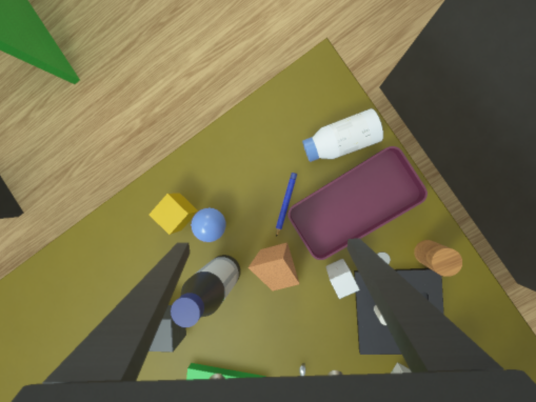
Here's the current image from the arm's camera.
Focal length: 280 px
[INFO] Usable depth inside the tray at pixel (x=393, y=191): 19 mm
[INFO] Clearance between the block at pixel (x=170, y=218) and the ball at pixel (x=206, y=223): 5 mm
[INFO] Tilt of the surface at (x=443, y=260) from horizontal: 0 degrees
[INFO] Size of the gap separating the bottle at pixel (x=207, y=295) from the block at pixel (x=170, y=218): 65 mm
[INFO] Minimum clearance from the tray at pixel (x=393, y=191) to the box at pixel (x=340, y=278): 15 mm
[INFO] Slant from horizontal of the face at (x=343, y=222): 0 degrees
